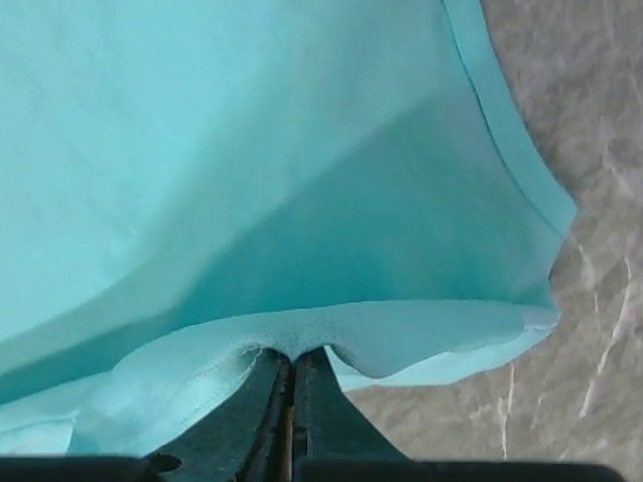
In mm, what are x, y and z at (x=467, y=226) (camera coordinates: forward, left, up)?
(276, -67, 6)

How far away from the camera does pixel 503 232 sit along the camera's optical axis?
0.910 ft

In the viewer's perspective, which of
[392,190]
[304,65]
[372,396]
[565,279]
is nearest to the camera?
[304,65]

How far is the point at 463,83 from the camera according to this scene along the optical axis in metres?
0.25

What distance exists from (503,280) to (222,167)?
14.2 centimetres

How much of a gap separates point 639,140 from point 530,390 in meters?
0.14

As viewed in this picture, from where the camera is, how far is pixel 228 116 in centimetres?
25.3

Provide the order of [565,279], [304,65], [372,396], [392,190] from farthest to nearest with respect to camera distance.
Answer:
[372,396]
[565,279]
[392,190]
[304,65]

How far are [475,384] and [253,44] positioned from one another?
20.2 cm

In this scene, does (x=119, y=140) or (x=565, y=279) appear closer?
(x=119, y=140)

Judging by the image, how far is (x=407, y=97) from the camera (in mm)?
253

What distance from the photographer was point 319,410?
9.6cm

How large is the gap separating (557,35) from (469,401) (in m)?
0.18

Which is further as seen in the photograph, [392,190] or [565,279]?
[565,279]

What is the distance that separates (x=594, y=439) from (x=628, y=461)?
3.1 cm

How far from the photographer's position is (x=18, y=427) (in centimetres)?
28.8

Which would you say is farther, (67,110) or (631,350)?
(631,350)

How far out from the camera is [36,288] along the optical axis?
0.28 meters

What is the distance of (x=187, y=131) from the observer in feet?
0.84

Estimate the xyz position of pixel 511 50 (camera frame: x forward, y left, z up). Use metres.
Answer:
(0.248, -0.078, 0.078)

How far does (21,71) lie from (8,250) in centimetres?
8.2

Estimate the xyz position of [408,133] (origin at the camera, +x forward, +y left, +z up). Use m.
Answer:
(0.259, -0.037, 0.046)

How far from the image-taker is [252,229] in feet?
0.90
